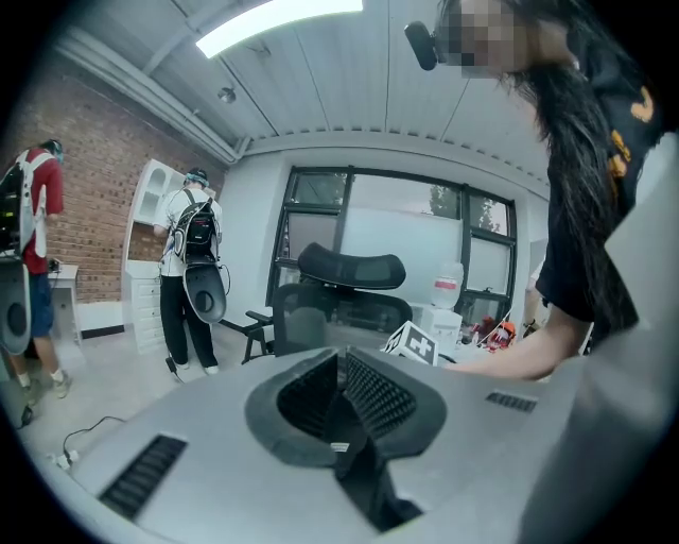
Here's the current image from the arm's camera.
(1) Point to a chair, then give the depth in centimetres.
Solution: column 340, row 274, 52 cm
